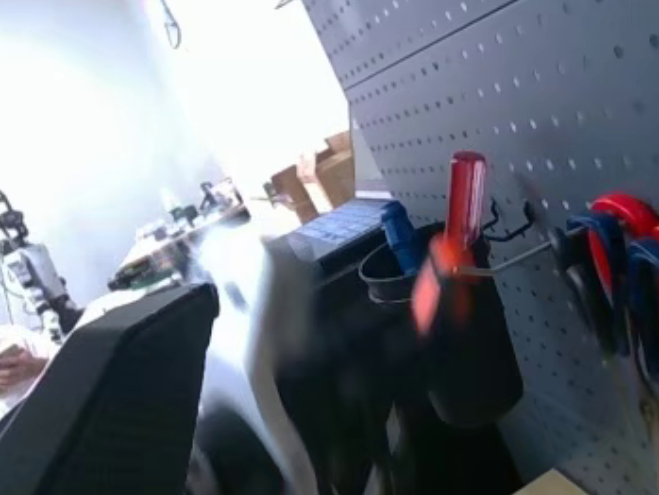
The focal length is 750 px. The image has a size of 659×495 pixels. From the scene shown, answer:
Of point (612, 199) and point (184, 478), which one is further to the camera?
point (612, 199)

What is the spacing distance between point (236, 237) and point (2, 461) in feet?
0.619

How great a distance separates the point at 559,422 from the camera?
565mm

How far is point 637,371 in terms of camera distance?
1.115 ft

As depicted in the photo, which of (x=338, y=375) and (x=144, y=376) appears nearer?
(x=144, y=376)

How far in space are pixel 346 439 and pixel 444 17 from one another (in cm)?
24.1

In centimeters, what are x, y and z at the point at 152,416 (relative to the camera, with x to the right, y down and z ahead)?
(-1.9, 1.9, 8.4)

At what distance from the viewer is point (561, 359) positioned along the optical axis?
49.8cm

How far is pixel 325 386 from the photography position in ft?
0.969

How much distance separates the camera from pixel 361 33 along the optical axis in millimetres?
566

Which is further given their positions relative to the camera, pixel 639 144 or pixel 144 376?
pixel 639 144

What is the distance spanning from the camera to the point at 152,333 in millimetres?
86

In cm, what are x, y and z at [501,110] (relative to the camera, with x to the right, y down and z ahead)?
(9.5, -7.5, 40.3)

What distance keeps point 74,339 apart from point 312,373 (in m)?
0.211

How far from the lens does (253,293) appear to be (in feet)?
0.824

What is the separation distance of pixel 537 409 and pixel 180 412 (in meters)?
0.554

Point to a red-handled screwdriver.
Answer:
(461, 210)

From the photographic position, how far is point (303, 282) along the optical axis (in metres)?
0.268
